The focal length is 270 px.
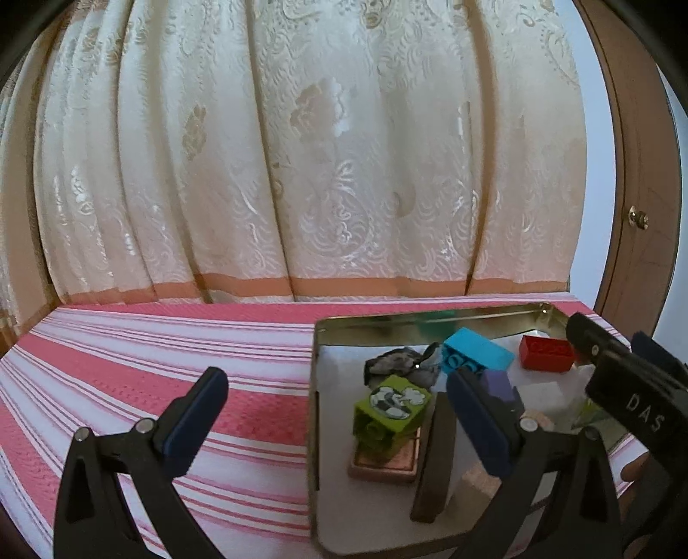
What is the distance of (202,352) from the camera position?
275 mm

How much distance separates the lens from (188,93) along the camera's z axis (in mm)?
257

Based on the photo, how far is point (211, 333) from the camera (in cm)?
31.4

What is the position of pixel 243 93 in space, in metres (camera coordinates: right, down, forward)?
(-0.116, -0.248, 0.242)

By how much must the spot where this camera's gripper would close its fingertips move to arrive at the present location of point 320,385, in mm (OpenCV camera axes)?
(-14, 45, 90)

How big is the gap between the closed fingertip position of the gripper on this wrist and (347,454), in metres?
0.082

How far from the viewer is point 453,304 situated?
0.364 metres

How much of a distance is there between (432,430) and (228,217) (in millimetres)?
338

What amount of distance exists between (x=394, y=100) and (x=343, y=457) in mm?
400

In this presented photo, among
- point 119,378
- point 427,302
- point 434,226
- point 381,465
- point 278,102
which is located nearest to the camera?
point 381,465

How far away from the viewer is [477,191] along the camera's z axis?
0.309m

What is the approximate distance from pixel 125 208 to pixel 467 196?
509mm

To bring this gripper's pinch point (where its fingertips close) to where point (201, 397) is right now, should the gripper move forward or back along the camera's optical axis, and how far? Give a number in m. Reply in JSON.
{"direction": "back", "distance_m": 0.050}

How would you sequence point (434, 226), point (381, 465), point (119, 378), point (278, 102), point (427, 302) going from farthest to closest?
1. point (427, 302)
2. point (434, 226)
3. point (278, 102)
4. point (119, 378)
5. point (381, 465)

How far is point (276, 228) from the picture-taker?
34.2cm

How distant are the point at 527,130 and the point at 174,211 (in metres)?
0.534

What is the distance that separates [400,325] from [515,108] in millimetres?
336

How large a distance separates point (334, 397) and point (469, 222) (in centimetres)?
29.2

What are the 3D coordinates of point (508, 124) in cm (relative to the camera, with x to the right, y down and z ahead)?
(22.8, -22.4, 23.9)

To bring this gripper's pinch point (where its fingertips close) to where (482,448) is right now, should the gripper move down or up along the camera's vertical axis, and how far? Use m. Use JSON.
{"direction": "down", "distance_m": 0.017}

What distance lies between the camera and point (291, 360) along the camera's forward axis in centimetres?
26.7

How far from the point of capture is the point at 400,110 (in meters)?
0.282

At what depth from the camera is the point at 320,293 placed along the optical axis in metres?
0.390

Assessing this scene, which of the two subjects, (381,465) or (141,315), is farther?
(141,315)

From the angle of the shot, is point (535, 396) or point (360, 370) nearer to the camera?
point (535, 396)

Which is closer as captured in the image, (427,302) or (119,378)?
(119,378)

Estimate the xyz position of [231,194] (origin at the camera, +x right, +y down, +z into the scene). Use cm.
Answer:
(-13.7, -13.0, 30.6)
